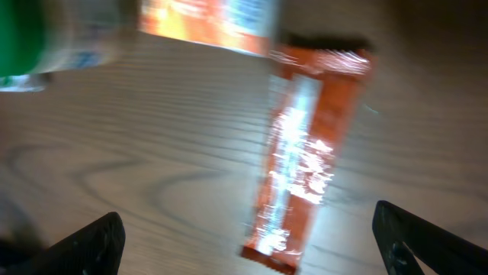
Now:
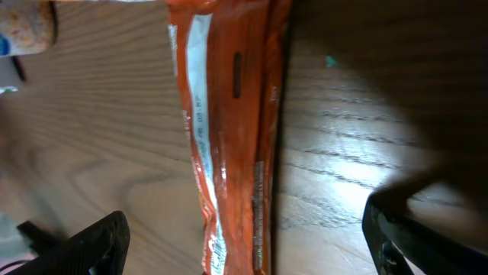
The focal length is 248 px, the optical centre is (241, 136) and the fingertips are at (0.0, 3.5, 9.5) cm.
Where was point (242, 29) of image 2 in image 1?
[344, 93]
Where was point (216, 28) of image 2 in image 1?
[326, 90]
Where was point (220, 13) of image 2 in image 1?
[329, 81]
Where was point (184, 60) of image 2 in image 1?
[291, 102]
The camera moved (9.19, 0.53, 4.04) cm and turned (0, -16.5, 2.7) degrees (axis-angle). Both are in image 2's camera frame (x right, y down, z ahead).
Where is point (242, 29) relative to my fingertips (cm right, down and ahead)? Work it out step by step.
In image 1: (344, 93)
Lens distortion: small
Corrected for the turn = (344, 93) rotated by (0, 16.5, -2.7) degrees = (439, 77)
Disparity in x = 439 - 242 = 197 px
Pixels from centre = 439 - 241 = 198 px
Depth = (focal length * move right - pixels from centre * move ahead) / disparity = (248 * 9.19 - 198 * 4.04) / 197 = (2279.12 - 799.92) / 197 = 1479.2 / 197 = 7.5 cm
Right of the camera = (x - centre x) * depth / focal length = (242 - 241) * 7.5 / 248 = 0.0 cm
Down from the camera = (y - centre y) * depth / focal length = (29 - 136) * 7.5 / 248 = -3.2 cm
From the fingertips = (right, down, depth) - fingertips = (0.0, -3.2, 7.5) - (0.0, 3.5, 9.5) = (0.0, -6.7, -2.0) cm
Between the fingers? no
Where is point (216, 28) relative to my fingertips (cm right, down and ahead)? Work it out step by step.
In image 1: (326, 90)
Lens distortion: small
Corrected for the turn = (326, 90) rotated by (0, 16.5, -2.7) degrees = (414, 76)
Disparity in x = 414 - 216 = 198 px
Pixels from centre = 414 - 241 = 173 px
Depth = (focal length * move right - pixels from centre * move ahead) / disparity = (248 * 9.19 - 173 * 4.04) / 198 = (2279.12 - 698.92) / 198 = 1580.2 / 198 = 8.0 cm
Right of the camera = (x - centre x) * depth / focal length = (216 - 241) * 8.0 / 248 = -0.8 cm
Down from the camera = (y - centre y) * depth / focal length = (28 - 136) * 8.0 / 248 = -3.5 cm
From the fingertips = (right, down, depth) - fingertips = (-0.8, -3.5, 8.0) - (0.0, 3.5, 9.5) = (-0.8, -7.0, -1.5) cm
Between the fingers? no
